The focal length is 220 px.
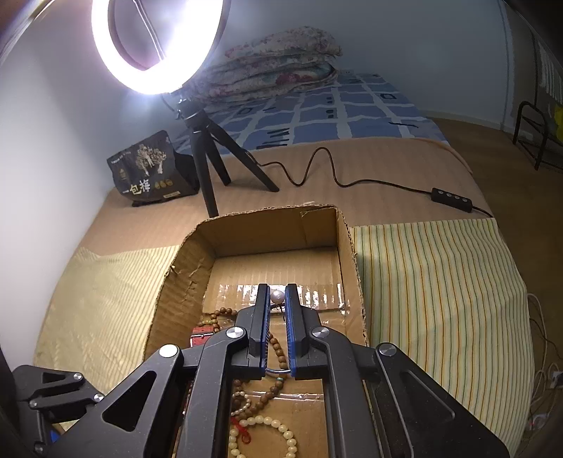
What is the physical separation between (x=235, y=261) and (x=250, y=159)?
0.16 meters

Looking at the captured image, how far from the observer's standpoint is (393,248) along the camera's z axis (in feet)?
0.72

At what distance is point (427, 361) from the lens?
132 millimetres

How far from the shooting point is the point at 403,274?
19.5cm

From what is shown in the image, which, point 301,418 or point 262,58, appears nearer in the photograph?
point 301,418

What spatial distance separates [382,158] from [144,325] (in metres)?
0.46

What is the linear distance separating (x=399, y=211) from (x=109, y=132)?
89.0 centimetres

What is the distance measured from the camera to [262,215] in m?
0.22

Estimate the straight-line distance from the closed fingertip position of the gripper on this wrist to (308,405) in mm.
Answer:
110

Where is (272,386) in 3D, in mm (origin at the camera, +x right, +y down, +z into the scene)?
(-4, 135, 158)

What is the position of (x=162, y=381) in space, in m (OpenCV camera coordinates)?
(-0.035, 0.045, 0.048)

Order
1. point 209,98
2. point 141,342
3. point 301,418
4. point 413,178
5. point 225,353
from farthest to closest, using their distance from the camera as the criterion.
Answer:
point 209,98 > point 413,178 > point 141,342 > point 301,418 > point 225,353

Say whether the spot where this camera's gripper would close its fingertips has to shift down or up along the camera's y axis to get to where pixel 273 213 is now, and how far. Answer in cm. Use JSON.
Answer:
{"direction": "up", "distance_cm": 5.8}

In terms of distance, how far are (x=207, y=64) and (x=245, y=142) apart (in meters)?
0.63

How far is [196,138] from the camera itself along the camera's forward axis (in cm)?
25.9

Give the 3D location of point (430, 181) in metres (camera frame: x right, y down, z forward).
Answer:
(0.243, -0.084, 0.274)

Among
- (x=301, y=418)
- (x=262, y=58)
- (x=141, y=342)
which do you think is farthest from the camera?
(x=262, y=58)

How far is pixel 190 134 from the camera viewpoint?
10.13 inches

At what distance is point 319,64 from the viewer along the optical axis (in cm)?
71.8

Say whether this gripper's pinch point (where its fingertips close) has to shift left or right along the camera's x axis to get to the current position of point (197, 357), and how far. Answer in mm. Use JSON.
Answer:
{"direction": "left", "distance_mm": 30}

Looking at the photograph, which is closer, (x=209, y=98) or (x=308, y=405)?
(x=308, y=405)

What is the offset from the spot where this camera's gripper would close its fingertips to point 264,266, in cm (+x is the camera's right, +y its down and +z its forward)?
(-1.5, 0.1, 11.7)

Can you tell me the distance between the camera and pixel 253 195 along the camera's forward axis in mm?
364

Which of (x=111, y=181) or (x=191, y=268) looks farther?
(x=111, y=181)

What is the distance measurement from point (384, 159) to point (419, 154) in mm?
82

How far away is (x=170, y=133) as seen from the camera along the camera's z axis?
33.08 inches

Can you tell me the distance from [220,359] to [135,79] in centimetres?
34.8
